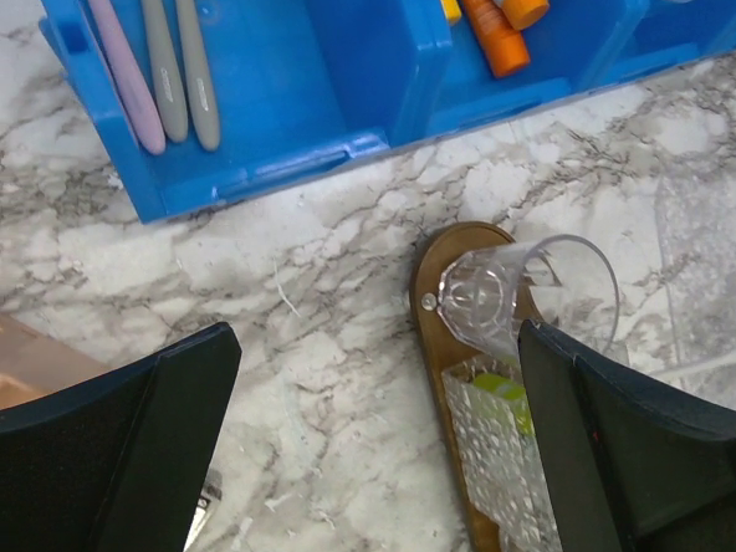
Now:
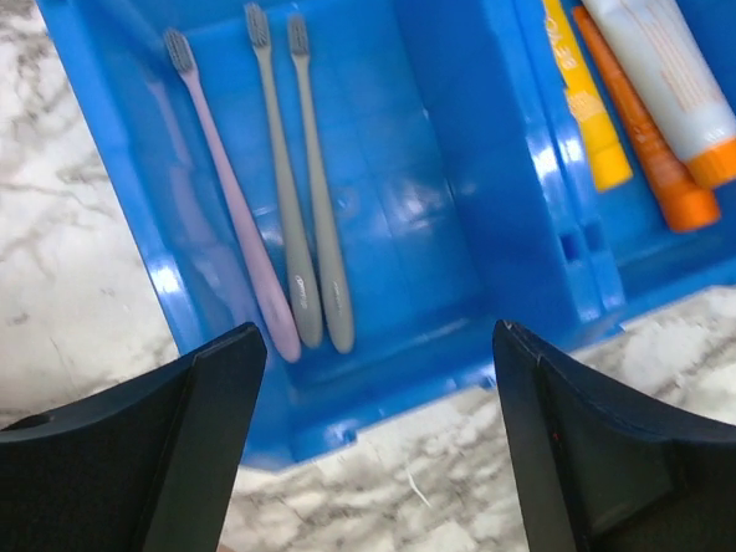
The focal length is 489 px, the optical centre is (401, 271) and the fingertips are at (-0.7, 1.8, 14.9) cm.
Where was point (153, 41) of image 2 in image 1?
out of view
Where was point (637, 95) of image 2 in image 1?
out of view
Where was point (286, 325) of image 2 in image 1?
[150, 115]
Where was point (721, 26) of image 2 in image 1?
out of view
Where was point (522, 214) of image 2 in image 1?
out of view
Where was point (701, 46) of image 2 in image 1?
out of view
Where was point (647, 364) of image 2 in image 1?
[484, 196]
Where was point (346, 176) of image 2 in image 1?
out of view
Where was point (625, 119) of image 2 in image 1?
out of view
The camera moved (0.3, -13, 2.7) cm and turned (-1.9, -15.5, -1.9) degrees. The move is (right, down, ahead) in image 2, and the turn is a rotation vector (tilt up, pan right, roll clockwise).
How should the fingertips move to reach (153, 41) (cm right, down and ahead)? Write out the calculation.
In image 1: out of view, so can't triangulate
Depth ≈ 23.1 cm
Right of the camera ≈ -11.9 cm
Down from the camera ≈ -11.0 cm
Offset = (right, down, depth) - fingertips = (-11.9, -11.0, 23.1) - (-0.7, 1.8, 14.9) = (-11.2, -12.8, 8.2) cm
Would closing now pinch that exact spot? no
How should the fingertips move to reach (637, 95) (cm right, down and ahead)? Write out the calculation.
In image 1: out of view, so can't triangulate
Depth ≈ 28.1 cm
Right of the camera ≈ 13.7 cm
Down from the camera ≈ -10.2 cm
Offset = (right, down, depth) - fingertips = (13.7, -10.2, 28.1) - (-0.7, 1.8, 14.9) = (14.4, -12.0, 13.2) cm
Would closing now pinch that exact spot? no
